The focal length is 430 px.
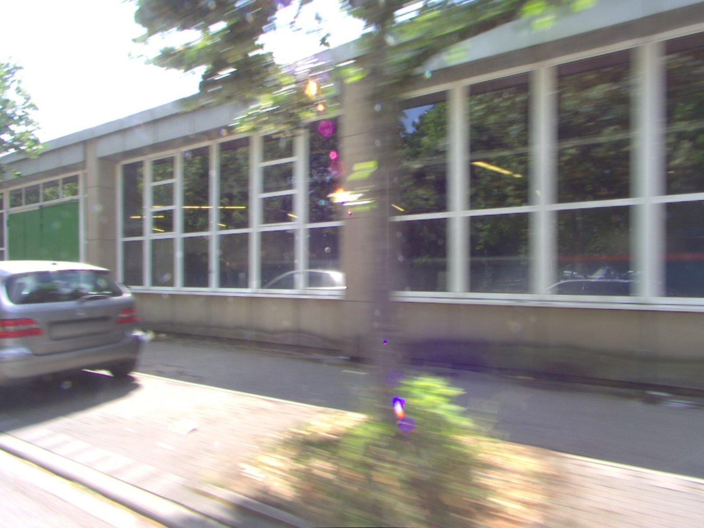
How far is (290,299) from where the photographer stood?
7838 mm

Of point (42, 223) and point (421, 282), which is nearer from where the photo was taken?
point (421, 282)

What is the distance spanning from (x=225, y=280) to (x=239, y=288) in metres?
1.84

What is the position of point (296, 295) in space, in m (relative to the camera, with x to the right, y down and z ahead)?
(-1.00, 0.54, 7.83)

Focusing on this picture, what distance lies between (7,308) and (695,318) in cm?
751

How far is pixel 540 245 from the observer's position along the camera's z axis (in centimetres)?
575

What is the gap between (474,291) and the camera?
7251 millimetres

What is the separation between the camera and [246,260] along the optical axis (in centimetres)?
1036

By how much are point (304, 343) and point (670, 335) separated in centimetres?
533

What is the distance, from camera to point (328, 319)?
7.37 m

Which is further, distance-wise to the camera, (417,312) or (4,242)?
(4,242)

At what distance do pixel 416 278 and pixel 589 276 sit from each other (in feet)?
9.71

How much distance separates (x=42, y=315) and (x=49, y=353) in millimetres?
425

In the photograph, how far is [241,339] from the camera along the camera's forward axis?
8549mm

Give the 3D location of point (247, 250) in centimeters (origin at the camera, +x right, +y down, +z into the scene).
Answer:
(-216, -27, 901)

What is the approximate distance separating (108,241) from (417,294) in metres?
8.28

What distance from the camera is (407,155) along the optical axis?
3.13m

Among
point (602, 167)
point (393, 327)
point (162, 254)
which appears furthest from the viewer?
point (602, 167)

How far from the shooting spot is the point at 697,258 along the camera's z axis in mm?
5007

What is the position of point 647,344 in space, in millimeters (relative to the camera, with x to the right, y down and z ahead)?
(3434, 899, 4922)

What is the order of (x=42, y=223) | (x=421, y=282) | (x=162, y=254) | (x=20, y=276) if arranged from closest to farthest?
(x=20, y=276) → (x=421, y=282) → (x=162, y=254) → (x=42, y=223)

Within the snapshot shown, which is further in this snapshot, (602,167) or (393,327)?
(602,167)

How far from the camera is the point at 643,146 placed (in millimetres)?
5141
